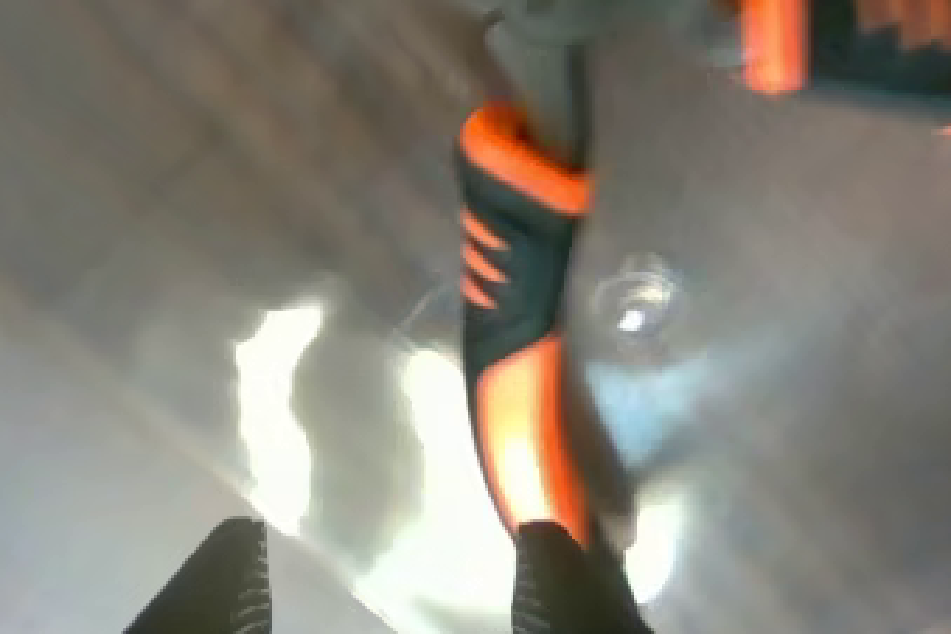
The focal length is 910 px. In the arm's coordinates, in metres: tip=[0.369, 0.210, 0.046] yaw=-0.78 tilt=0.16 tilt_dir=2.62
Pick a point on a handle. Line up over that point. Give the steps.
Handle: pixel (862, 23)
Going straight down, the gripper lands at: (439, 302)
Offset right in the image ≈ 0.047 m
Offset up in the image ≈ 0.049 m
Image right, in the arm's axes = (cos(yaw), sin(yaw)) = (cos(-0.78), sin(-0.78)) = (0.711, -0.703)
Image up, in the arm's axes = (-sin(yaw), cos(yaw)) = (0.703, 0.711)
Move = offset right · image right + offset up · image up = 0.047 · (0.711, -0.703) + 0.049 · (0.703, 0.711) = (0.068, 0.002) m
New position = tip + move = (0.369, 0.210) + (0.068, 0.002) = (0.437, 0.212) m
Length of the move = √(0.068² + 0.002²) = 0.068 m
Lined up already (within 0.02 m)? 0.068 ≥ 0.02, so no
